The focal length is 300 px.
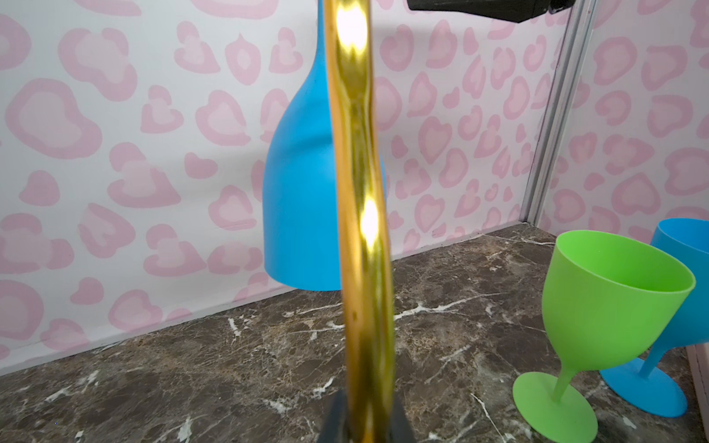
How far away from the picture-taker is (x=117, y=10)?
0.318m

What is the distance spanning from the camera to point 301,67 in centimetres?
40.8

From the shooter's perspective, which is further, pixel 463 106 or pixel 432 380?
pixel 463 106

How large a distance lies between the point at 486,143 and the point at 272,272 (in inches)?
21.19

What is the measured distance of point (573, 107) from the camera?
0.608 meters

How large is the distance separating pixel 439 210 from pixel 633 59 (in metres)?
0.404

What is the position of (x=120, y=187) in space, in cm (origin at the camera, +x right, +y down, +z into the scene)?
(-27.5, -3.6, 36.4)

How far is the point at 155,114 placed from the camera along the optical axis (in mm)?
357

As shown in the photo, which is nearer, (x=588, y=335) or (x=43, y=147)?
(x=588, y=335)

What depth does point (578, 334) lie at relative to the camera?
0.726 feet

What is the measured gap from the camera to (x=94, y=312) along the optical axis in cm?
39.3

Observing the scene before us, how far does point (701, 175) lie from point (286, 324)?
2.217 ft

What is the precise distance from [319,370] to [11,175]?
1.224 feet

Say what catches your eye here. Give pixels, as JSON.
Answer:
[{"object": "wine glass rack", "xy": [360, 201]}]

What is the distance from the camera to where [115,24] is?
0.321 meters

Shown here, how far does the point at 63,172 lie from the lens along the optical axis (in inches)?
13.31

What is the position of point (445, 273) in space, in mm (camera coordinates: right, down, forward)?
(153, 82, 495)

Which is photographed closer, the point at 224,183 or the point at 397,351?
the point at 397,351
